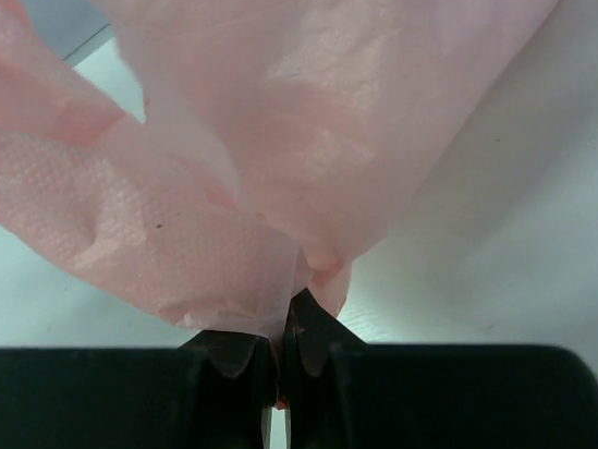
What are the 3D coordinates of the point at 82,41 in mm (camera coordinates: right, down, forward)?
(-217, -183, 415)

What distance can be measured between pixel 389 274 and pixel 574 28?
15.8 cm

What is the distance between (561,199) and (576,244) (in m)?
0.022

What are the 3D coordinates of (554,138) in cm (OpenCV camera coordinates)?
(12.8, -4.3, 21.8)

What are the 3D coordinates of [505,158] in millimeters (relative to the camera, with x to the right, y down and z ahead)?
(107, -34, 226)

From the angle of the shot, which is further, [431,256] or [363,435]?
[431,256]

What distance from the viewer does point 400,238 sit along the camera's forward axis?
24.1cm

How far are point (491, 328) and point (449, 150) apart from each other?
9.5cm

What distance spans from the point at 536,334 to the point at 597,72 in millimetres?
132

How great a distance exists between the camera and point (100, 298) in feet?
1.082

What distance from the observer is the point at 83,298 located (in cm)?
33.7

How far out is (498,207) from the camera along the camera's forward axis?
0.733ft

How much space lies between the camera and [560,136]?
21.7 centimetres

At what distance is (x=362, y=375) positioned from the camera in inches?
1.28

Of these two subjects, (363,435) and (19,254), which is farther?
(19,254)

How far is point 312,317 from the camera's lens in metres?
0.098

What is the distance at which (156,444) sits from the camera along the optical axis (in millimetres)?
29

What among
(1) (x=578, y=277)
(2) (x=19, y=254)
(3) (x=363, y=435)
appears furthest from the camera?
(2) (x=19, y=254)

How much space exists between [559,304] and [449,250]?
0.055m

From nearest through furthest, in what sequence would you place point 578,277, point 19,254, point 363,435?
1. point 363,435
2. point 578,277
3. point 19,254

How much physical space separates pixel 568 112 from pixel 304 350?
0.684ft

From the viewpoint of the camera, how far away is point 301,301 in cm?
10.9
